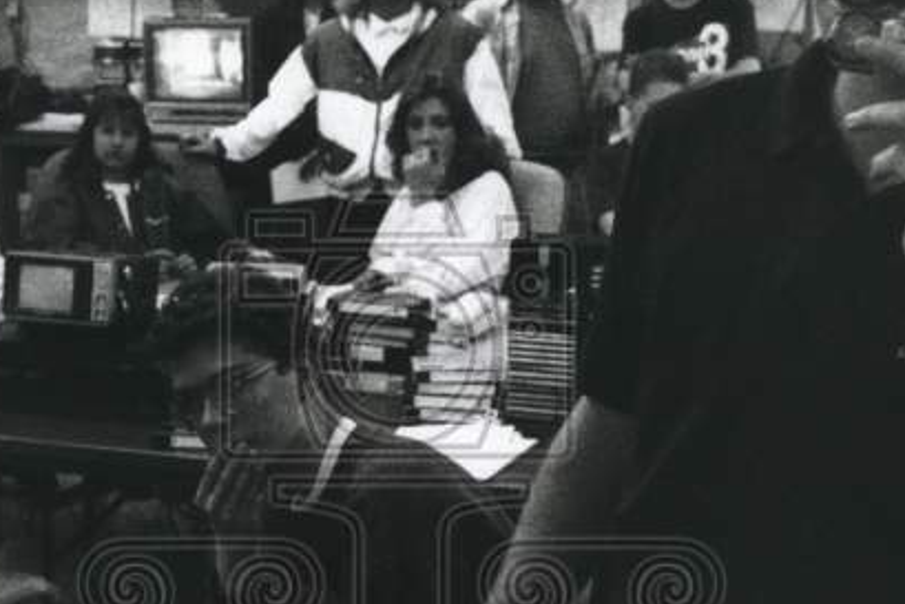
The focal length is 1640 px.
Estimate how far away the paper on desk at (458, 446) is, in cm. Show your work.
Endpoints: (395, 433), (536, 440)
Physical size: about 20.8 cm
Size in pixels = sqrt((536 - 395)^2 + (440 - 433)^2) = 141 px
Distance from the camera = focal length * physical size / size in pixels = 1640 * 20.8 / 141 = 241.9 cm
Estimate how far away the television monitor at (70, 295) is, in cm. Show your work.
Endpoints: (2, 287), (156, 294)
Physical size: about 25.7 cm
Size in pixels = sqrt((156 - 2)^2 + (294 - 287)^2) = 154 px
Distance from the camera = focal length * physical size / size in pixels = 1640 * 25.7 / 154 = 273.7 cm
